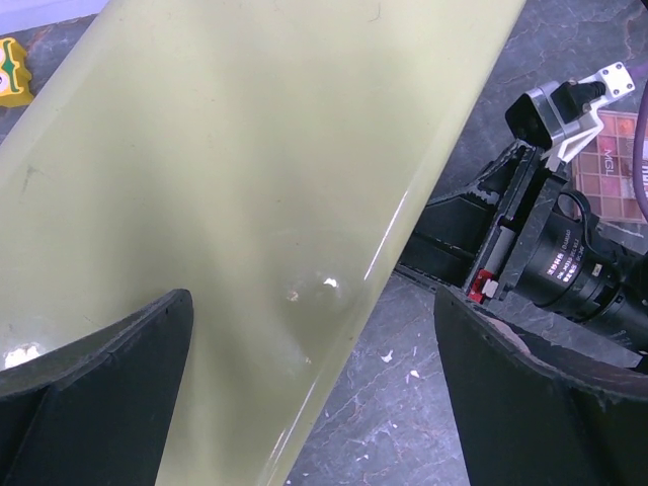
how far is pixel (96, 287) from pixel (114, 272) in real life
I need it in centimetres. 0.7cm
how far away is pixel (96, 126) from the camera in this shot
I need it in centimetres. 14.8cm
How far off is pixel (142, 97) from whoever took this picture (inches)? 6.0in
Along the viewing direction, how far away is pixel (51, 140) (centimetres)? 14.4cm
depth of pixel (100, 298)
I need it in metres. 0.143m
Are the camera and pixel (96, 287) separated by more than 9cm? yes
